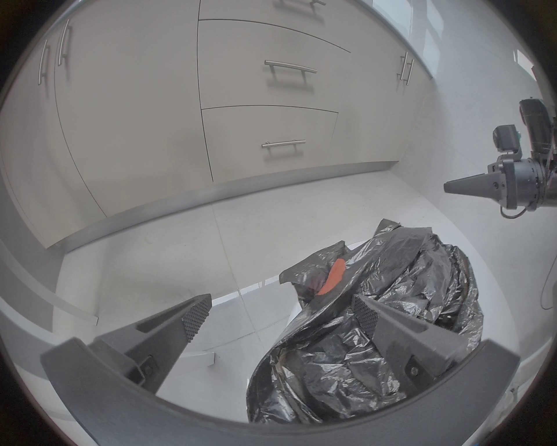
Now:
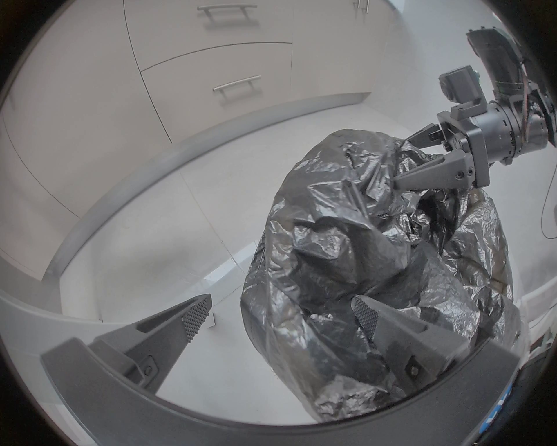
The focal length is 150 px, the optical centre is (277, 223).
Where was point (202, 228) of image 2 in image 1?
[223, 271]
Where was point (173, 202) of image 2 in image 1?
[200, 236]
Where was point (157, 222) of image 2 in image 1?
[180, 250]
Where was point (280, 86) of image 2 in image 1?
[320, 151]
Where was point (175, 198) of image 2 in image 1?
[203, 233]
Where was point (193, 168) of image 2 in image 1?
[225, 208]
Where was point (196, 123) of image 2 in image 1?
[239, 170]
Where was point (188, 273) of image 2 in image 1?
hidden
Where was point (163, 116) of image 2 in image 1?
[212, 156]
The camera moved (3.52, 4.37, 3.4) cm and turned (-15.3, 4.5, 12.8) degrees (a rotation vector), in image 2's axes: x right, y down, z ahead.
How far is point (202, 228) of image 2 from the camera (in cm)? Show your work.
Same point in image 1: (223, 271)
Lens distortion: too large to triangulate
Depth ≈ 35.0 cm
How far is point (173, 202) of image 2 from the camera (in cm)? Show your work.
Same point in image 1: (200, 236)
Lens distortion: too large to triangulate
Depth ≈ 38.8 cm
